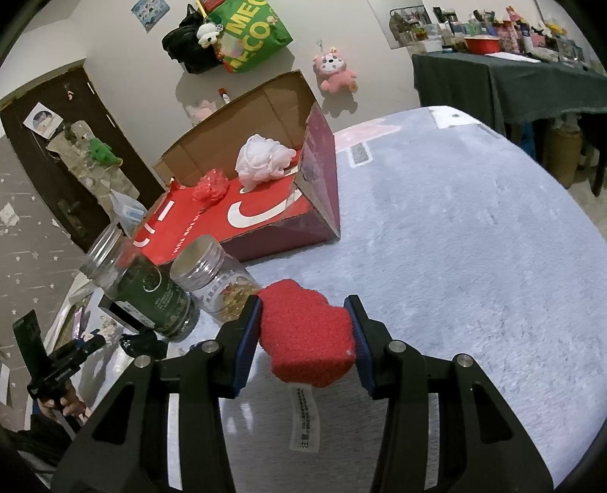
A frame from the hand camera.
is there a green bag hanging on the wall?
Yes, a green bag with yellow lettering is hanging up there.
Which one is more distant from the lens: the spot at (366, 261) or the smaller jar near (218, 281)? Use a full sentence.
For the spot at (366, 261) versus the smaller jar near (218, 281), the deeper object is the spot at (366, 261).
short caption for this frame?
Gripper holding a red plush item over a table
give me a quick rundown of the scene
A black two-jaw gripper is holding a soft red item with a white tag over a light blue-grey table. An open cardboard box with crumpled red and white plastic on it sits on the table, next to two jars. Behind that there's a dark door, bags and a pink plush on the wall, and a cluttered table with a dark green cloth.
